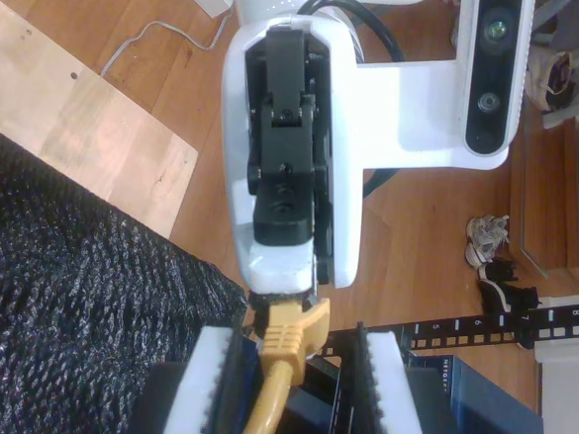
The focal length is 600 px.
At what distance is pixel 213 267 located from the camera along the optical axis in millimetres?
658

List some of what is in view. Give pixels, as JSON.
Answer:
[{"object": "yellow boot", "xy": [288, 331]}]

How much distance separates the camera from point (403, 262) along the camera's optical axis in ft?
8.285

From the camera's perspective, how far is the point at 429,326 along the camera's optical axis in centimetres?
61.0

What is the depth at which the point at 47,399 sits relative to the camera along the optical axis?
49.6 cm

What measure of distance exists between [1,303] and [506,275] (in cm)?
280.8

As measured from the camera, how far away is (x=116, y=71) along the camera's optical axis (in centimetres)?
175.9

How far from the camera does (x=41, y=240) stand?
0.519m

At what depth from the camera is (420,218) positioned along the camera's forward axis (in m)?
2.691

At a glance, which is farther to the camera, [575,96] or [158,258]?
[575,96]

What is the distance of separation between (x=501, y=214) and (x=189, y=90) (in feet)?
6.373

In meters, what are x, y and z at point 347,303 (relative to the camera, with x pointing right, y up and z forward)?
(0.213, -0.314, 2.195)

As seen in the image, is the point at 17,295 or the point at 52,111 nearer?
the point at 17,295

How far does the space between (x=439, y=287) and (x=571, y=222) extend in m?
0.862

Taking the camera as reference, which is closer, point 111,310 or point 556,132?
point 111,310

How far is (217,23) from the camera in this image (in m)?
2.106

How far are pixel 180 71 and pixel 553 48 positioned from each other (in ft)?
9.127

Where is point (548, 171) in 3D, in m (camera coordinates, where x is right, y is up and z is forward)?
(1.391, 0.244, 3.225)
